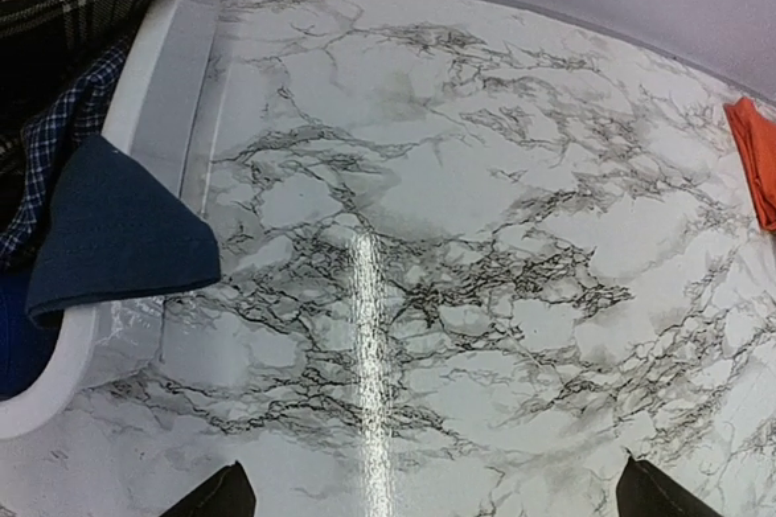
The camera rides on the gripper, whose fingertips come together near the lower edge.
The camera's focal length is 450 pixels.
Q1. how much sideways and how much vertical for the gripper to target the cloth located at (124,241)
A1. Left: 8.9 centimetres / up: 4.8 centimetres

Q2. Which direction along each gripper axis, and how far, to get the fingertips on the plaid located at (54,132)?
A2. Left: 13.2 centimetres / up: 8.2 centimetres / forward: 5.8 centimetres

